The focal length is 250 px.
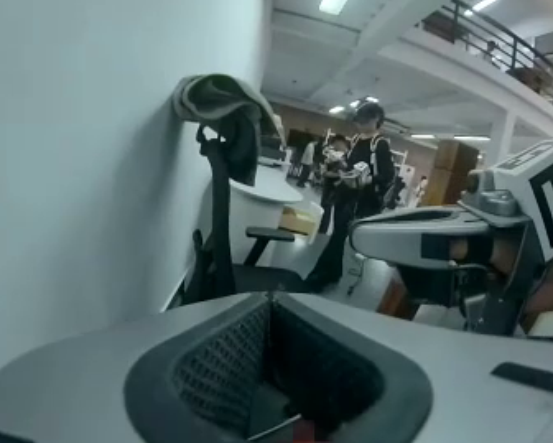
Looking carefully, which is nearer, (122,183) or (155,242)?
(122,183)

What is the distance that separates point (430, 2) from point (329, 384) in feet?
8.62

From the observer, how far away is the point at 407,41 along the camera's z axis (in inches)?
108.46

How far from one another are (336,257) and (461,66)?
364.6 centimetres

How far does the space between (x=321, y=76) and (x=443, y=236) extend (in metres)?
5.07

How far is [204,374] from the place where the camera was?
76mm

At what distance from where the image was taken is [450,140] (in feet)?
3.93

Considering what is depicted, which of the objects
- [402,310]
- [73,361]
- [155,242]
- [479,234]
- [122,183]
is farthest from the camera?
[402,310]

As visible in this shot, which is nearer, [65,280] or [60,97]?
[60,97]

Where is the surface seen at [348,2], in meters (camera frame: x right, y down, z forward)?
(0.854, -2.453, 2.103)

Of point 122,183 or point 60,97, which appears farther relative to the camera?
point 122,183

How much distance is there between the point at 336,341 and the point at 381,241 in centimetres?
12.9

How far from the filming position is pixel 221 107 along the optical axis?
576 millimetres

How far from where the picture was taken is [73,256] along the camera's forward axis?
1.497ft

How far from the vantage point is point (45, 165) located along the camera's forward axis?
1.049ft

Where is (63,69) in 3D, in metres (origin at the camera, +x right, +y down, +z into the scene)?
(-0.355, -0.233, 0.281)

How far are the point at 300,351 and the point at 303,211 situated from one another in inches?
69.86

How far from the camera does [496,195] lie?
154mm

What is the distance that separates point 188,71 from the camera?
31.57 inches

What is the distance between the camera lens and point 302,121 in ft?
16.36

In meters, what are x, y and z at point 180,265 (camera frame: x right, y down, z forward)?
(-0.592, 0.288, 1.504)

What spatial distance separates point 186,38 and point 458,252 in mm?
941

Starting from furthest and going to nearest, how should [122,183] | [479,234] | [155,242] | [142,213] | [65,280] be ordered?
[155,242]
[142,213]
[122,183]
[65,280]
[479,234]
